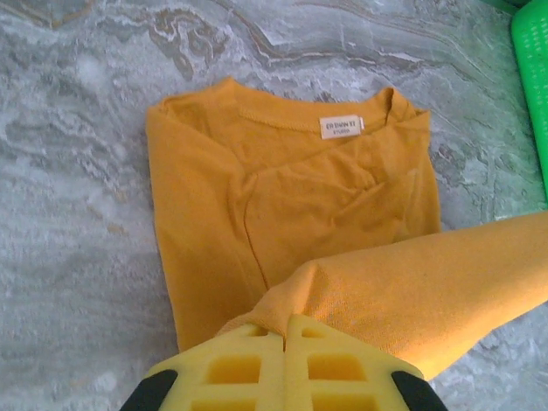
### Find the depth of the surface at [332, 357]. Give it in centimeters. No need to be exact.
7 cm

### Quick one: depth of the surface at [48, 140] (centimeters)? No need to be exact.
18 cm

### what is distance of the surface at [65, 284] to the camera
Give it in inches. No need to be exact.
7 in

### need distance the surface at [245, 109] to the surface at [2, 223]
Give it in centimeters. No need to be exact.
16 cm

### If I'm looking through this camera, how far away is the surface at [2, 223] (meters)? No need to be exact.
0.17 m

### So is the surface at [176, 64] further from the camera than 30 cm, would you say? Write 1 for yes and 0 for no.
0

